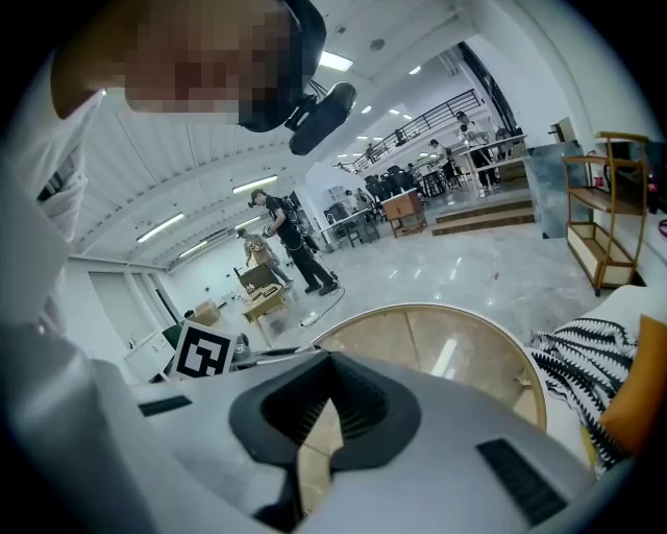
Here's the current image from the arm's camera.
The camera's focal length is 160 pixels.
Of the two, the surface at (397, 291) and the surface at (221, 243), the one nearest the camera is the surface at (397, 291).
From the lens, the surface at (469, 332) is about 0.30 meters away.
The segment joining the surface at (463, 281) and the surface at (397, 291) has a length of 0.55 meters.
